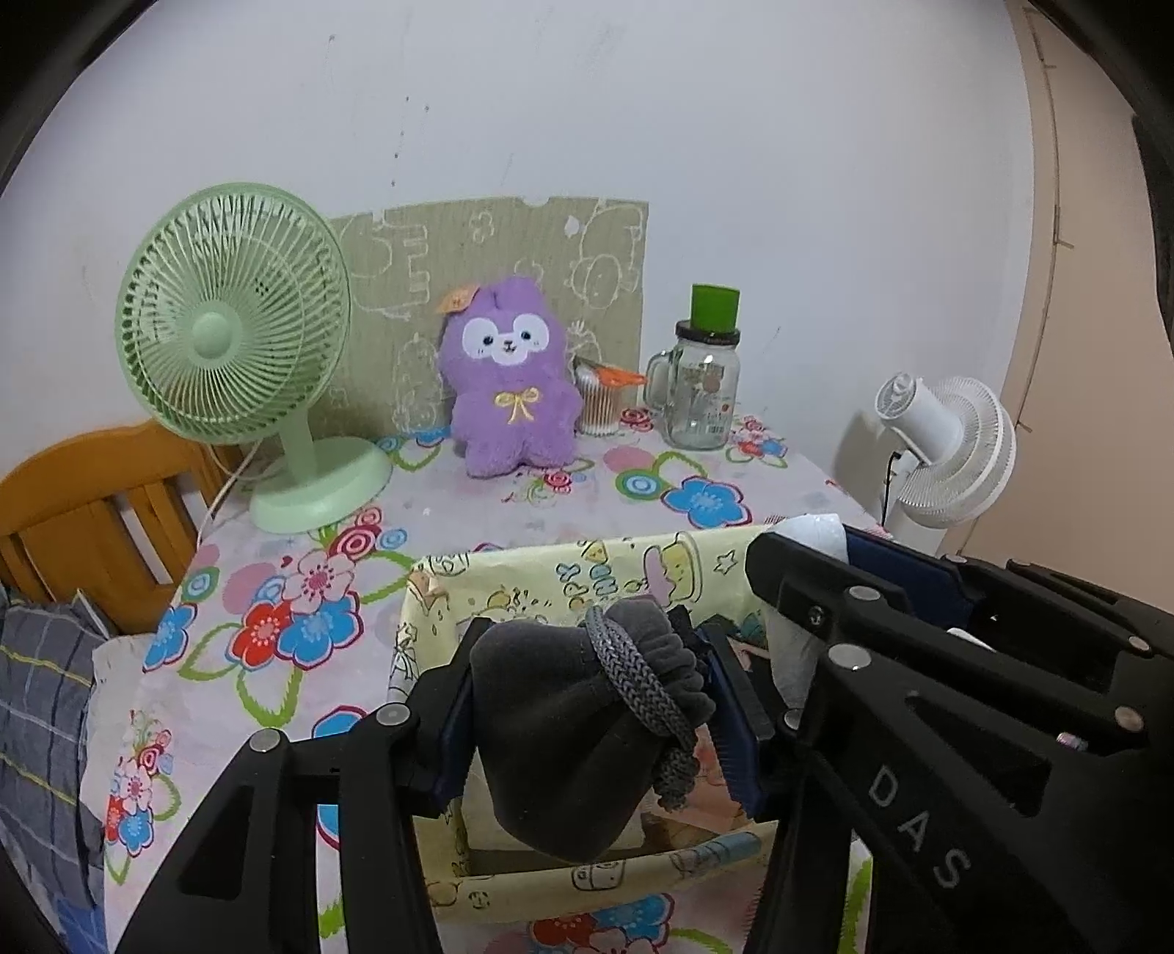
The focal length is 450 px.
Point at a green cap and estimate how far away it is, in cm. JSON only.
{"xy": [715, 306], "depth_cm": 41.7}
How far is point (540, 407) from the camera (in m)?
0.434
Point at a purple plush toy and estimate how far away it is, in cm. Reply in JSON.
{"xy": [503, 349], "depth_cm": 42.3}
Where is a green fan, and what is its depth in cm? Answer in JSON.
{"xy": [234, 299], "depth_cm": 21.1}
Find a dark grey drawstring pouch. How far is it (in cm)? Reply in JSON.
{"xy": [588, 717], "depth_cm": 7.8}
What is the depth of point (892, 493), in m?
0.656
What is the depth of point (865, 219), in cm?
51.4
